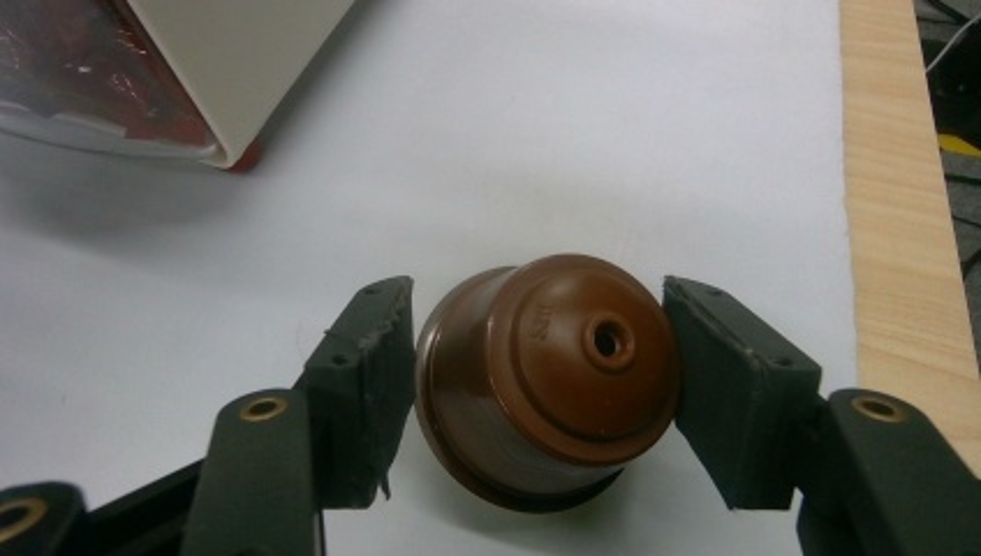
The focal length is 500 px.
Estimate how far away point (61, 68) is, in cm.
12.5
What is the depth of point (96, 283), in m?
0.15
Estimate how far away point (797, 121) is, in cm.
17.6
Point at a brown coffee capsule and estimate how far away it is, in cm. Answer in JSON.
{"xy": [544, 367], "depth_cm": 7.7}
